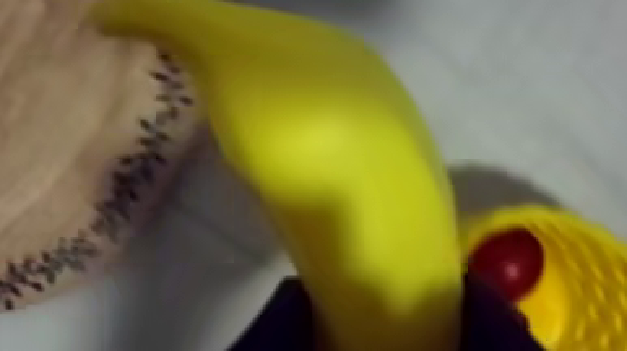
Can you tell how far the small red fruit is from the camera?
13.5 in

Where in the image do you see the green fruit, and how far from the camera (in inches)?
The camera can't see the green fruit from here.

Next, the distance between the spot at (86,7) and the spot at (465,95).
9.0 in

